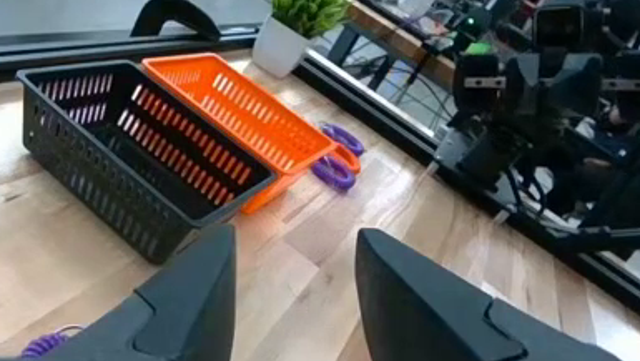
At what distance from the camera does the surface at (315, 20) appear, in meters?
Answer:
0.701 meters.
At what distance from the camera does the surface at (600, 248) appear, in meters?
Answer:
0.728 meters.
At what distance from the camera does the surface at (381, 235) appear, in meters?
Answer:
0.104 meters.
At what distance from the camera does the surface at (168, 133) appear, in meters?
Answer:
0.407 meters.
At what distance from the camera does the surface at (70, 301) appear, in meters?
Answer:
0.272 meters.
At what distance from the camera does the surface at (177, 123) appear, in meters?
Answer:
0.403 meters.
